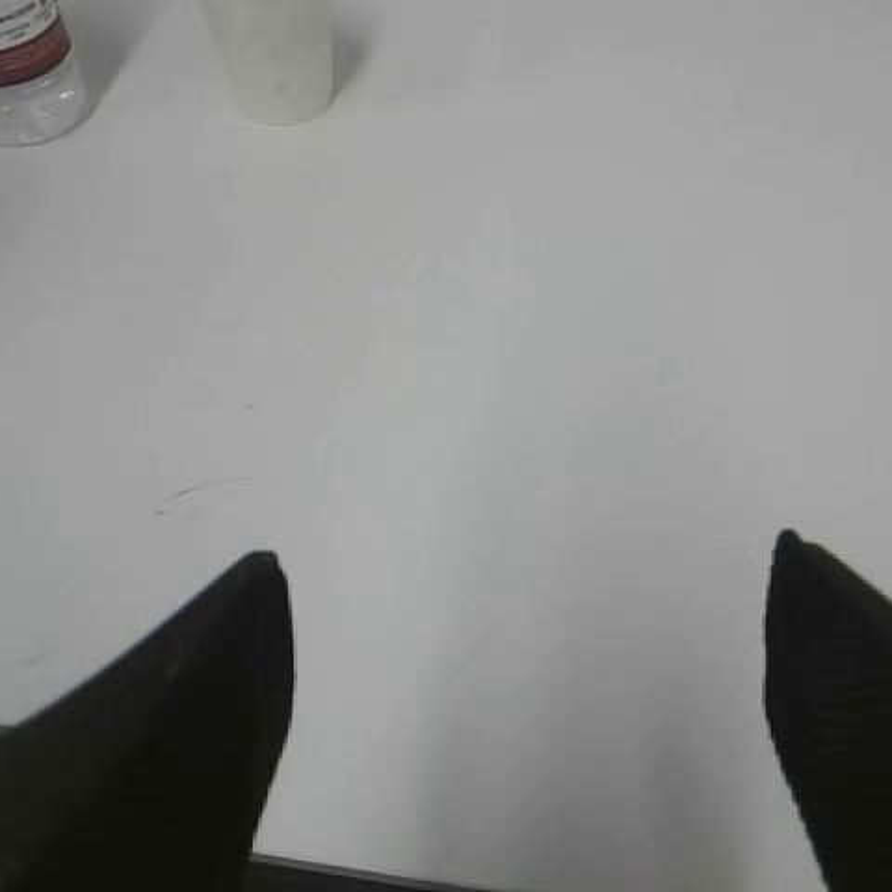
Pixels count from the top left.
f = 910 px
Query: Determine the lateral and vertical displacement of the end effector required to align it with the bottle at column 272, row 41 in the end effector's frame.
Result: Left 12.0cm, then up 5.2cm.
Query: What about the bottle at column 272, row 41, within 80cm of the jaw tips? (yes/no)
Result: Yes.
